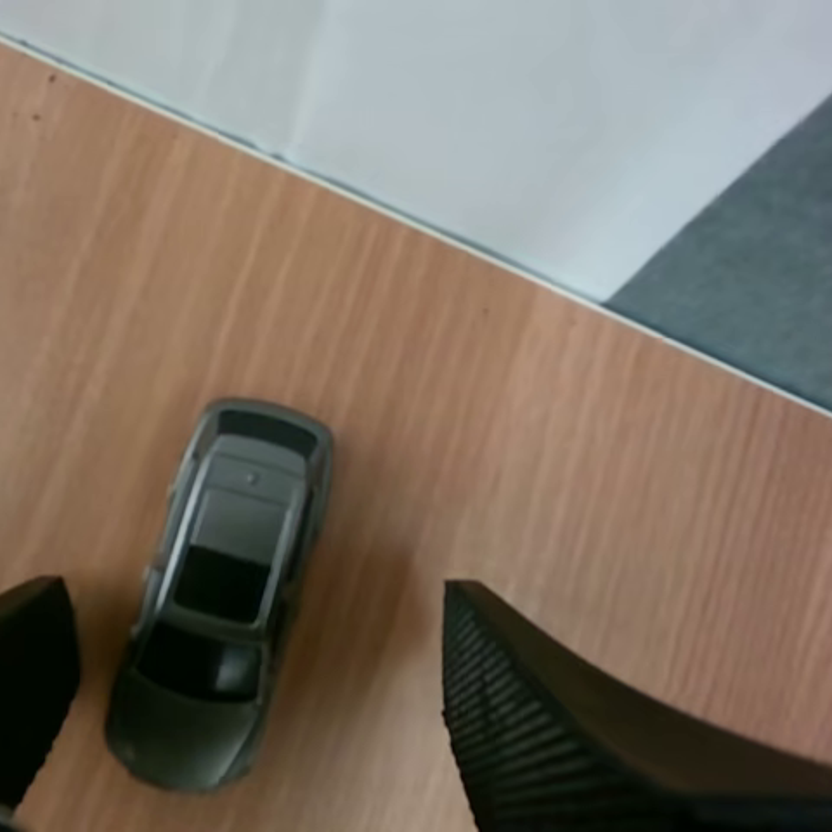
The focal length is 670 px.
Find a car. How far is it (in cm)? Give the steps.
Location: (250, 489)
Endpoints: (166, 787), (274, 404)
Apparent size = sqrt((274 - 166)**2 + (787 - 404)**2) = 398 px
True size ~ 6.7 cm
Depth = focal length * true size / apparent size = 670 * 6.7 / 398 = 11.3 cm
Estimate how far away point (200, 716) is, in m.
0.110
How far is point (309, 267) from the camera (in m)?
0.136
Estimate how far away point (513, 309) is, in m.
0.143
